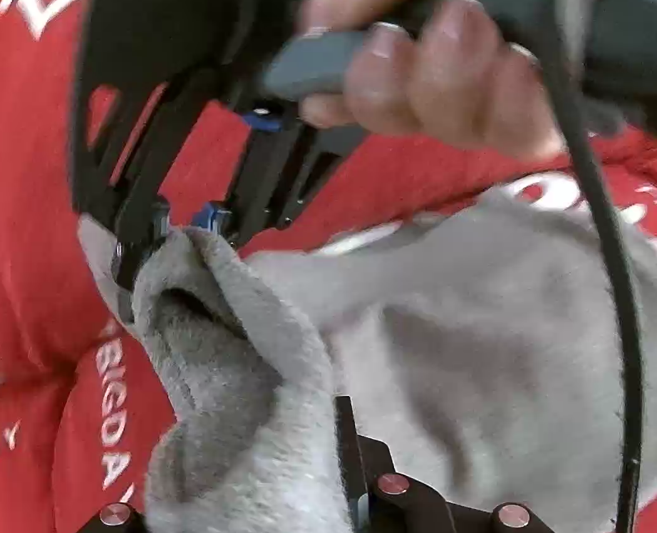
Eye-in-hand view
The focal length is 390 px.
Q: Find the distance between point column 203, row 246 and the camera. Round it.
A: 12 centimetres
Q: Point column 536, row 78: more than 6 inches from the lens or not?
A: no
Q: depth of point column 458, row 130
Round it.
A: 8 centimetres
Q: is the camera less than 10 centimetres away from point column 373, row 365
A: no
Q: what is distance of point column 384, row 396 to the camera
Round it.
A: 23 centimetres
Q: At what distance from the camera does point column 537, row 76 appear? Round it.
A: 7 centimetres
